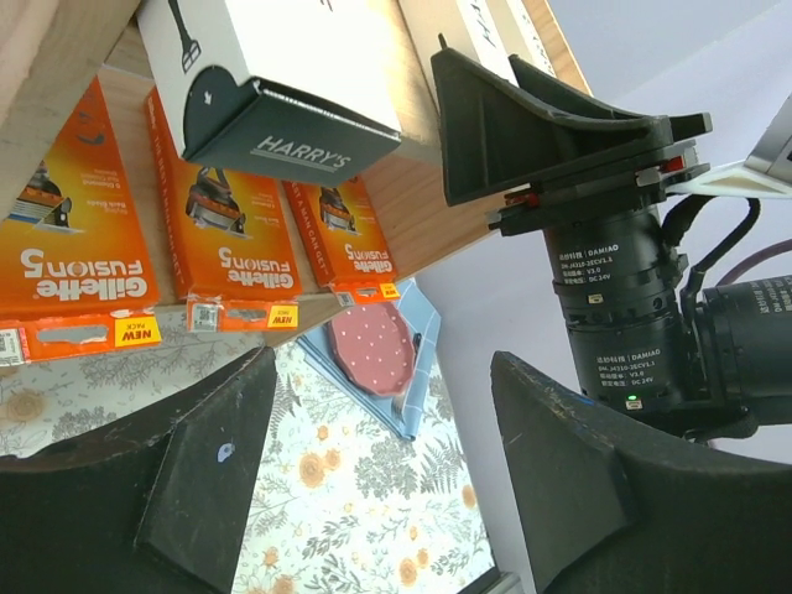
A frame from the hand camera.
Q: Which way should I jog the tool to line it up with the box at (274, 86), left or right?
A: left
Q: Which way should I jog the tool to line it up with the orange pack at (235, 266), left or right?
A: left
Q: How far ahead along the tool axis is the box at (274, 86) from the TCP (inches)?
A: 0.8
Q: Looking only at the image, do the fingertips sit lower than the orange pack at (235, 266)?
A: yes
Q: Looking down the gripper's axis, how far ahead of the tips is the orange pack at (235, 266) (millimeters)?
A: 173
